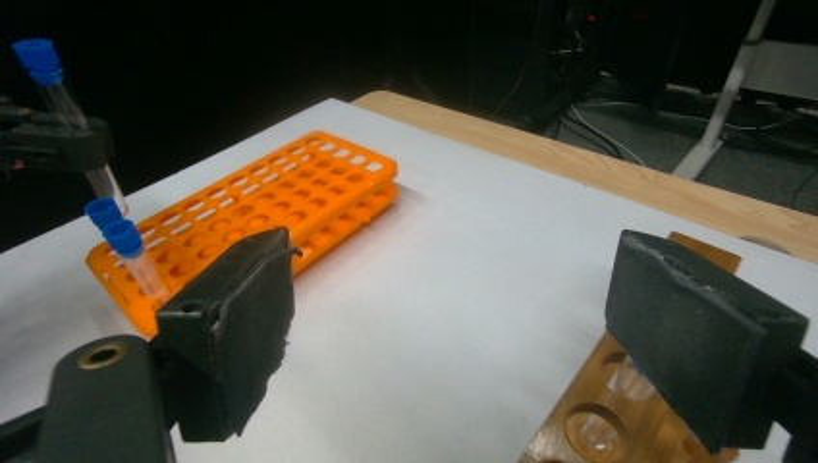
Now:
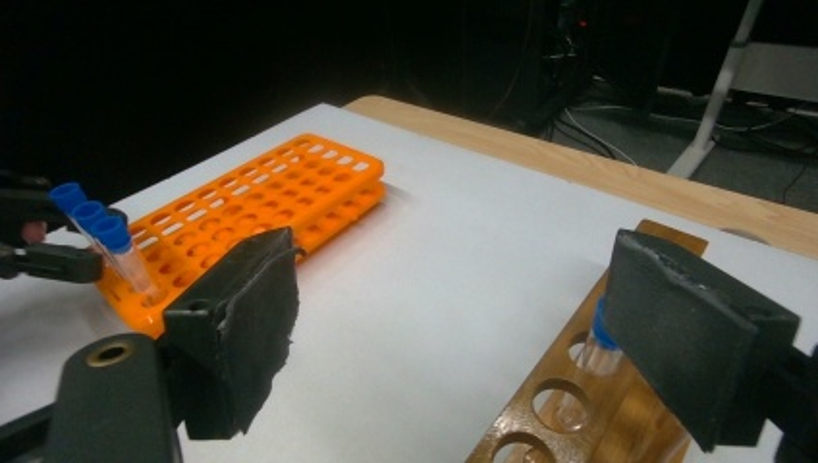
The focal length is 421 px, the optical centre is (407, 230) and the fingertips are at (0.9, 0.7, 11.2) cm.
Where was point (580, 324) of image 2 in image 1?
[611, 345]
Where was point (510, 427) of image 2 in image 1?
[544, 454]
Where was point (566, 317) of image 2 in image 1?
[590, 331]
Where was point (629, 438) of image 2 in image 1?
[657, 461]
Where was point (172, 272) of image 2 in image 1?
[183, 275]
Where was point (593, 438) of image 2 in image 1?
out of view
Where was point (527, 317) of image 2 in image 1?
[546, 327]
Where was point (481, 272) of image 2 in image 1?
[497, 279]
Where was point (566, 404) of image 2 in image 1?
[590, 422]
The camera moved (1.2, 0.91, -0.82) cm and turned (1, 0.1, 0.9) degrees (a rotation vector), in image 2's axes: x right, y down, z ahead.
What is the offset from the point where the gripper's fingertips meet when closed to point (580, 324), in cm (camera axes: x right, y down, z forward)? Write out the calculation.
Match in image 1: (611, 345)
Lens distortion: small
With the camera's turn undone = (611, 345) rotated by (-1, -0.1, -0.9) degrees = (613, 350)
Disparity in x = 613 - 580 = 33 px
Pixels from centre = 613 - 407 = 206 px
Depth = (focal length × move right - pixels from centre × move ahead) / disparity = (421 × 1.2 - 206 × (-0.82)) / 33 = (505.2 - (-168.92)) / 33 = 674.12 / 33 = 20.4 cm
Right of the camera = (x - centre x) × depth / focal length = (580 - 407) × 20.4 / 421 = 8.4 cm
Down from the camera = (y - centre y) × depth / focal length = (324 - 230) × 20.4 / 421 = 4.6 cm
From the fingertips = (right, down, depth) - fingertips = (8.4, 4.6, 20.4) - (0.9, 0.7, 11.2) = (7.5, 3.9, 9.2) cm
Would the fingertips close on that exact spot? no
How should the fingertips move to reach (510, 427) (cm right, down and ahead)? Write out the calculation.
Match in image 1: (544, 454)
Lens distortion: small
With the camera's turn undone = (544, 454) rotated by (-1, -0.1, -0.9) degrees = (548, 461)
Disparity in x = 548 - 510 = 38 px
Pixels from centre = 548 - 407 = 141 px
Depth = (focal length × move right - pixels from centre × move ahead) / disparity = (421 × 1.2 - 141 × (-0.82)) / 38 = (505.2 - (-115.62)) / 38 = 620.82 / 38 = 16.3 cm
Right of the camera = (x - centre x) × depth / focal length = (510 - 407) × 16.3 / 421 = 4.0 cm
Down from the camera = (y - centre y) × depth / focal length = (427 - 230) × 16.3 / 421 = 7.6 cm
From the fingertips = (right, down, depth) - fingertips = (4.0, 7.6, 16.3) - (0.9, 0.7, 11.2) = (3.1, 6.9, 5.1) cm
Would the fingertips close on that exact spot? no
